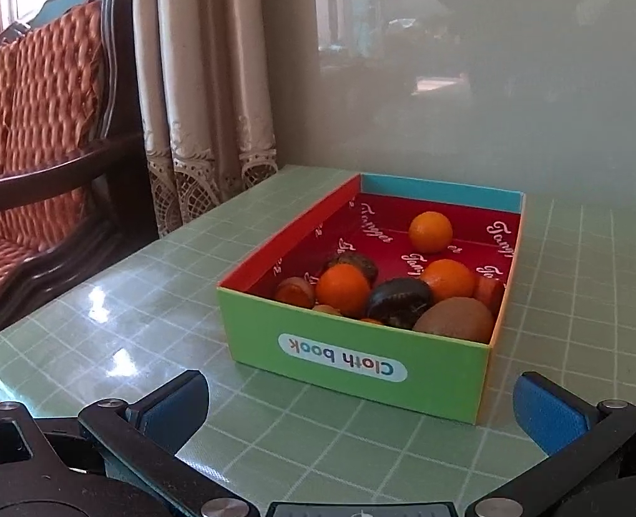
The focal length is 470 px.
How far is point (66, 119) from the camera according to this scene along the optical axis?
79.3 centimetres

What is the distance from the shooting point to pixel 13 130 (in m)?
0.967

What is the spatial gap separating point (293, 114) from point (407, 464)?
0.632 metres

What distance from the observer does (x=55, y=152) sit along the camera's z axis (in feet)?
2.697

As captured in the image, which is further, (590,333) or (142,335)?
(142,335)

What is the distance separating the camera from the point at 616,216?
468 millimetres

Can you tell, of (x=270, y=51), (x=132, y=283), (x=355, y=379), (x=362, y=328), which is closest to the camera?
(x=362, y=328)

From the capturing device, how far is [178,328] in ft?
1.144

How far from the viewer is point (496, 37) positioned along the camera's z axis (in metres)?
0.529

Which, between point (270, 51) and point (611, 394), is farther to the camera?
point (270, 51)

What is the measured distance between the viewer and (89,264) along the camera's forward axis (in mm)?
751

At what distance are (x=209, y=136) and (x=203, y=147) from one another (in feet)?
0.070

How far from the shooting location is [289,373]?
28.7 cm

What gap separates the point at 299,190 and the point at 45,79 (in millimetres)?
690

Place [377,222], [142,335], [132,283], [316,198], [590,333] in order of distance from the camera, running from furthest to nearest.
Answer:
1. [316,198]
2. [377,222]
3. [132,283]
4. [142,335]
5. [590,333]

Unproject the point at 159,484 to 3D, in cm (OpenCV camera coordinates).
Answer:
(-2.7, 3.7, 6.7)

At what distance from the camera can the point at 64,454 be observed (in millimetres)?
83

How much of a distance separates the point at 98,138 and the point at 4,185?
233 millimetres

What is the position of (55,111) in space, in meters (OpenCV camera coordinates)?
(-0.546, -0.298, 0.817)

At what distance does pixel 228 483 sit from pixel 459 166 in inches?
21.26

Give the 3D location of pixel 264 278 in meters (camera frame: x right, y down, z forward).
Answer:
(-0.038, 0.014, 0.333)

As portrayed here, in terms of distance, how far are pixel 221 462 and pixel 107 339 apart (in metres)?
0.164

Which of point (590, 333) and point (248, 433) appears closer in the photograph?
point (248, 433)
